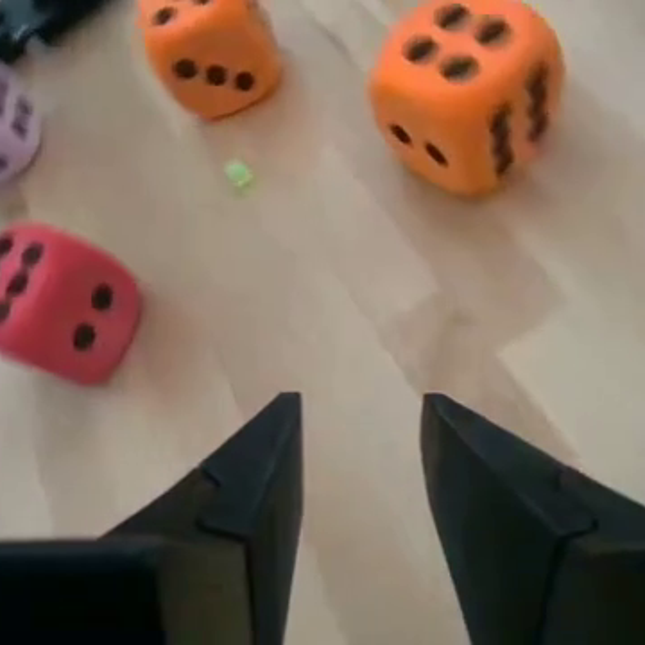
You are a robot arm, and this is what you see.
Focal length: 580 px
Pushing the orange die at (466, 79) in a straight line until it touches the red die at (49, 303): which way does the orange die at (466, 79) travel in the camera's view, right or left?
left
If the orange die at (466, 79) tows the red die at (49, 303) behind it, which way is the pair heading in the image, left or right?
right
